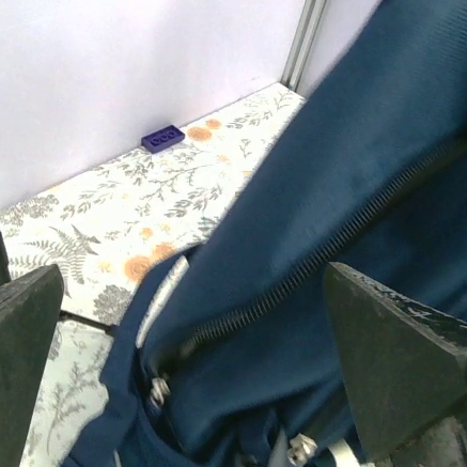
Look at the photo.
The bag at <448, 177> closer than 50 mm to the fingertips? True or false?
false
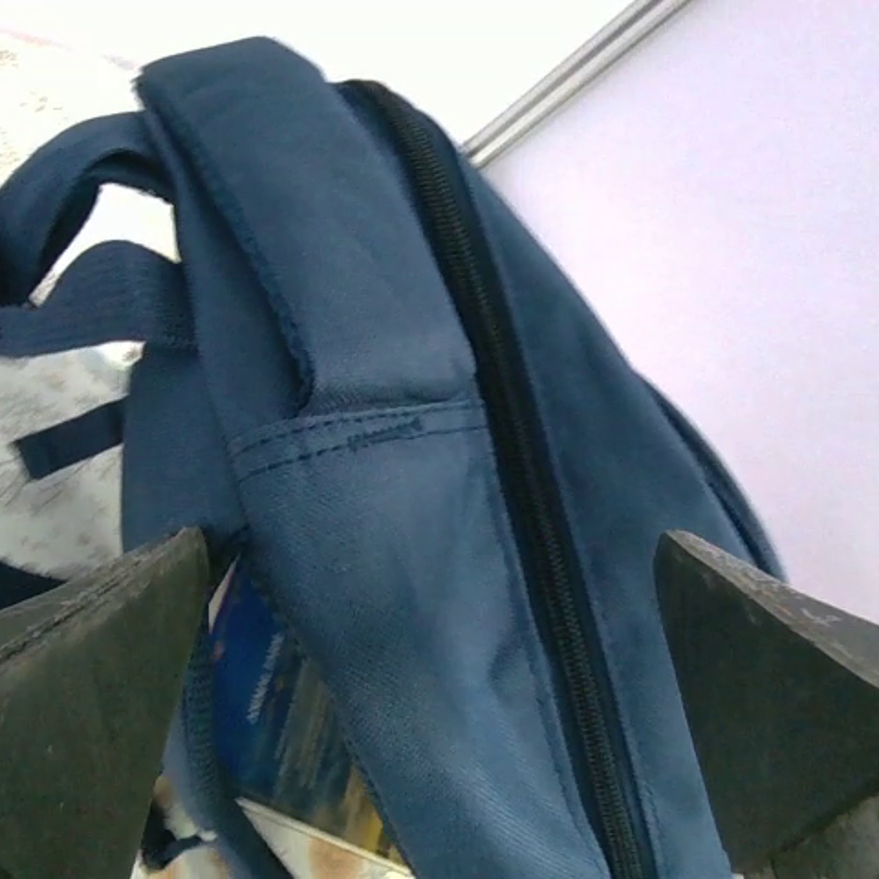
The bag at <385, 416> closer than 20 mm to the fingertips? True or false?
false
